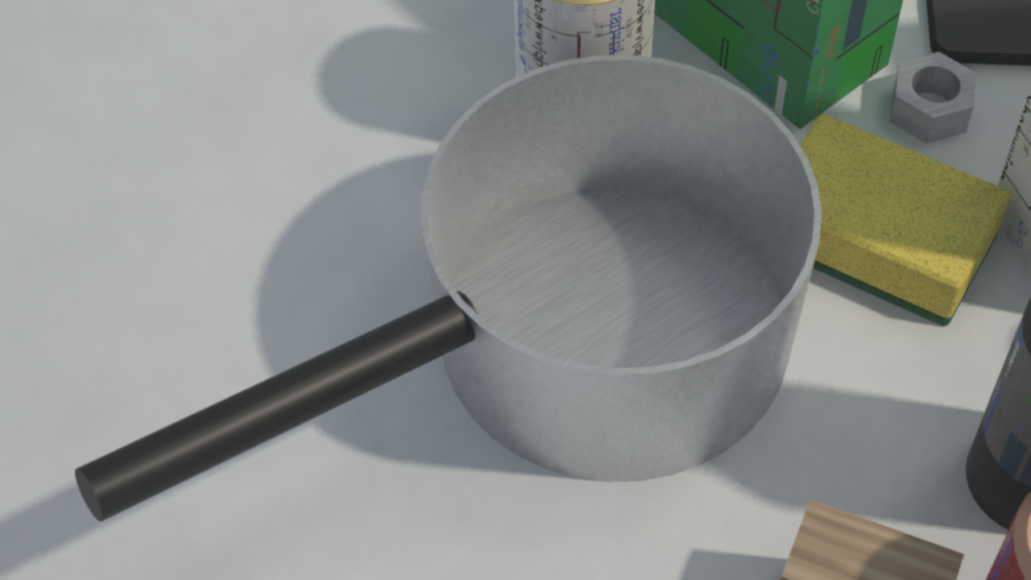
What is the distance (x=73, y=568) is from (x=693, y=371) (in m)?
0.283

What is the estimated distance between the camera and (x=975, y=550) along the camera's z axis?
2.463 feet

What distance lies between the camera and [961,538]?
0.754m

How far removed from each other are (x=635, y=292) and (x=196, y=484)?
0.729ft

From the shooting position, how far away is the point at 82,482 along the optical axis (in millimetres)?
645

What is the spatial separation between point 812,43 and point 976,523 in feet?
0.783

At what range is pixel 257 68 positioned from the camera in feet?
3.005

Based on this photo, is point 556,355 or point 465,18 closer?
point 556,355

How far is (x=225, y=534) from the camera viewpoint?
76.3cm

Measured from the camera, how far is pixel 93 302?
0.834 meters

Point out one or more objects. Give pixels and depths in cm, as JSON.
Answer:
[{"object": "pot", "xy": [573, 267], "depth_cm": 83.4}, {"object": "nut", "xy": [937, 82], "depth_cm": 88.9}]

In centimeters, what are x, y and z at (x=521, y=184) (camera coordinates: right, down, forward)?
(0.3, -5.1, 83.9)

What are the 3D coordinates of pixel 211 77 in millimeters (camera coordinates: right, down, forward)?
(-159, -111, 913)

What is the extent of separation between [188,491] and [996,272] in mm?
392

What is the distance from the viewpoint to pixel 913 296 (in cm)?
81.0

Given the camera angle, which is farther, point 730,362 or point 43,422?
point 43,422

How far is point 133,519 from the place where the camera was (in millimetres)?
768

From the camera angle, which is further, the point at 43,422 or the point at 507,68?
the point at 507,68
